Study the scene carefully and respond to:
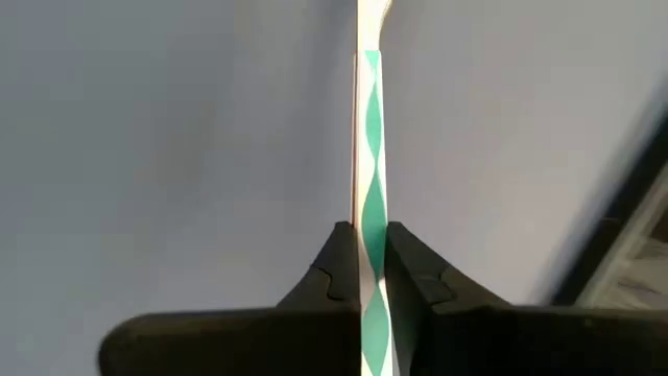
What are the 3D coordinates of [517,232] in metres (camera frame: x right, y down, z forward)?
(0.108, 0.026, 0.198)

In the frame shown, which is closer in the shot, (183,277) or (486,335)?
(486,335)

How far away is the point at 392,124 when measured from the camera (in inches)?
5.45

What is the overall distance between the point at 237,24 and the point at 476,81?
10.3cm

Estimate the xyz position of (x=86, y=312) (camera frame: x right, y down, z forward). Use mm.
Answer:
(-83, 42, 113)

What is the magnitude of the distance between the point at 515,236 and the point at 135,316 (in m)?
0.20

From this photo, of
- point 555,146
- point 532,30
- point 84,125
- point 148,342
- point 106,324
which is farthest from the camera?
point 555,146

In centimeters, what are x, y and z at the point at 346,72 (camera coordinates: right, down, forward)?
(0.5, -4.2, 12.3)

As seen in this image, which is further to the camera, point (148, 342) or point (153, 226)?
point (153, 226)

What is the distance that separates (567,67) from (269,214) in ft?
0.54

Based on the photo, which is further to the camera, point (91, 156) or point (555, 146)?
point (555, 146)

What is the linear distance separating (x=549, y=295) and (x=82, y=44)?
29.0cm

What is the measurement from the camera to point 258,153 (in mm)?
120

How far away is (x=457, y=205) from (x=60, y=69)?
162mm

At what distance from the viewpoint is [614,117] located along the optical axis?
20.1 centimetres

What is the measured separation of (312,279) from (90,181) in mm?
78

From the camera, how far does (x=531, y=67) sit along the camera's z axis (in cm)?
16.0

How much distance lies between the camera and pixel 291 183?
12.9 centimetres

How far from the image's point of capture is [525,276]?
0.22 metres

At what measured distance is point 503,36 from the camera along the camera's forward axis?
14.7 cm

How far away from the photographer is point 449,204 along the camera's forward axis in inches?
6.57

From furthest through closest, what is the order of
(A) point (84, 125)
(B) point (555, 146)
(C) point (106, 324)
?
(B) point (555, 146), (C) point (106, 324), (A) point (84, 125)

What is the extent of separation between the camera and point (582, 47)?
170 mm
